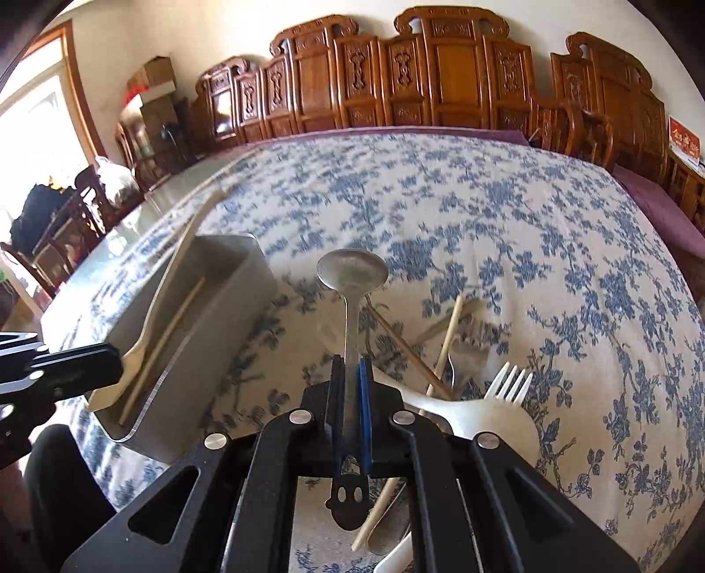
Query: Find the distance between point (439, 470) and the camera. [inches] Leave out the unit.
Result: 2.2
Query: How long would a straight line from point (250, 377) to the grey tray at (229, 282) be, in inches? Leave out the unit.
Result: 2.9
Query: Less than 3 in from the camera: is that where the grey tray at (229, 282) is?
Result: no
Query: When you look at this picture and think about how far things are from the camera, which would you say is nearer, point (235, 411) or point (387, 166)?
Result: point (235, 411)
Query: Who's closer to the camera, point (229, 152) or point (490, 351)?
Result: point (490, 351)
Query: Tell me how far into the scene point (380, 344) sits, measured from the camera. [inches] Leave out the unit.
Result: 7.7
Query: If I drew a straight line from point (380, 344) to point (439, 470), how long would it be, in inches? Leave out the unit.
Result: 5.5
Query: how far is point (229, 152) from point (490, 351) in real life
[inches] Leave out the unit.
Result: 67.7
